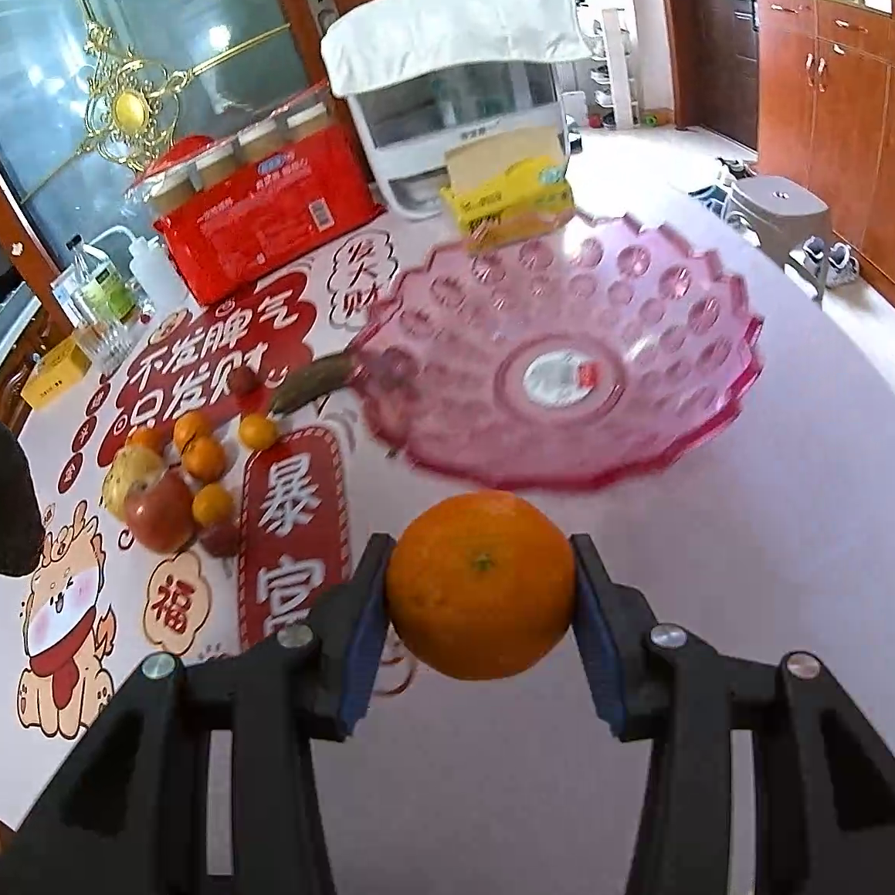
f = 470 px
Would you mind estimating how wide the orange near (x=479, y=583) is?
Around 1.6 inches
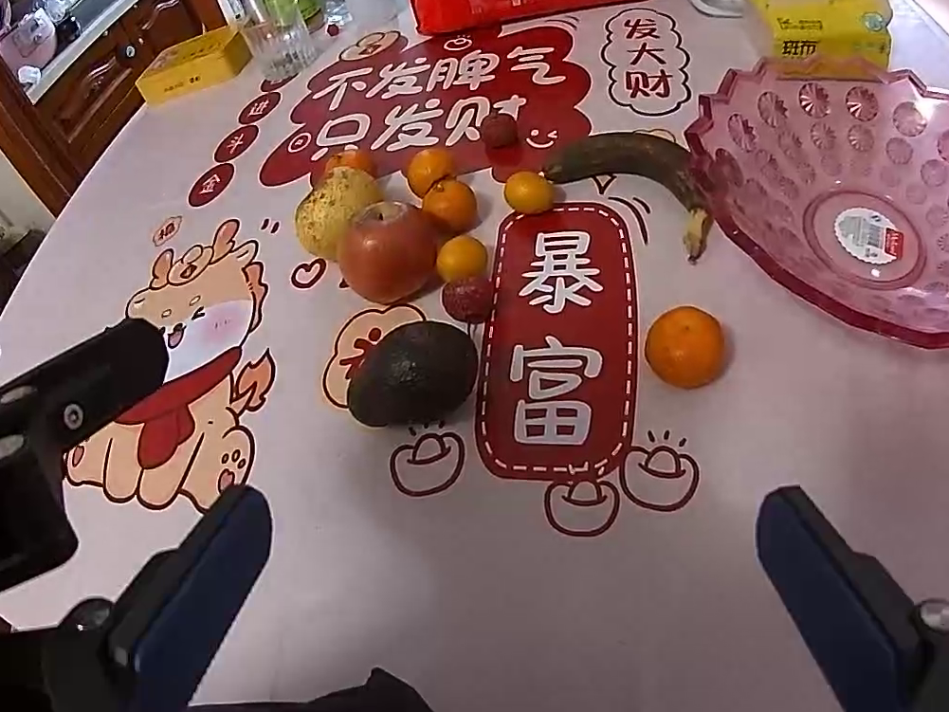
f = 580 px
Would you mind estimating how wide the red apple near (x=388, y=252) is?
Around 2.6 inches
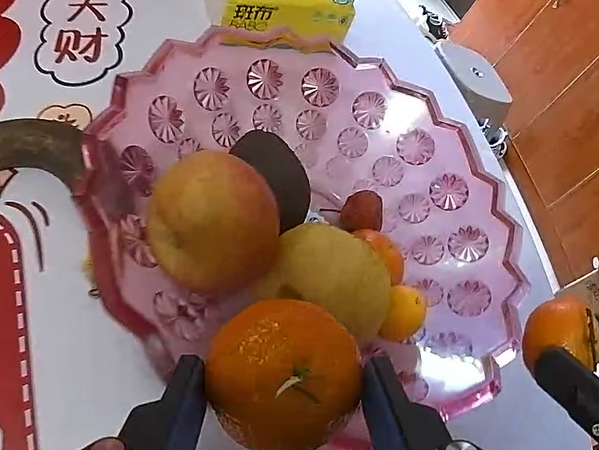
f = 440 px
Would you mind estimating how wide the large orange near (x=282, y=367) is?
Around 1.7 inches
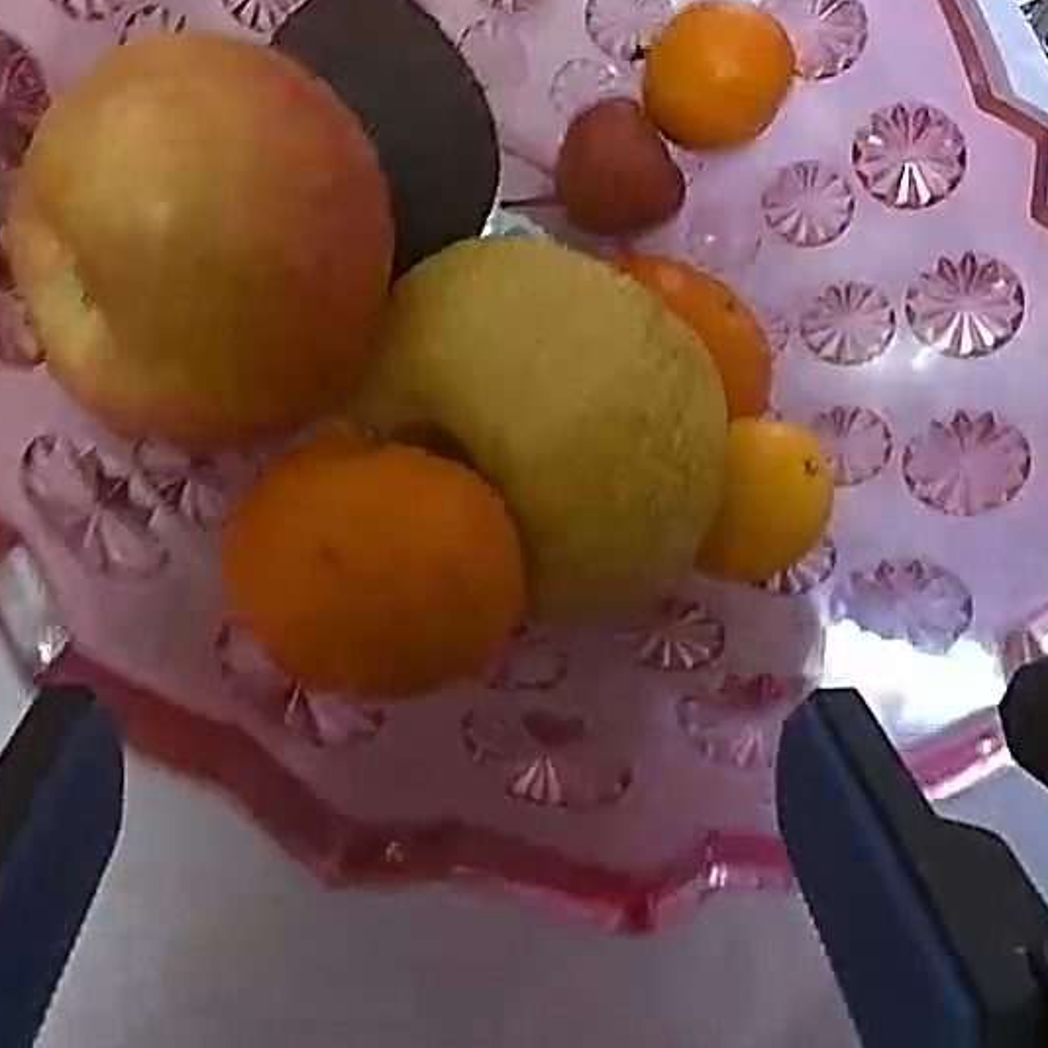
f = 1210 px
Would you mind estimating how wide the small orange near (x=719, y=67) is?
Around 1.3 inches
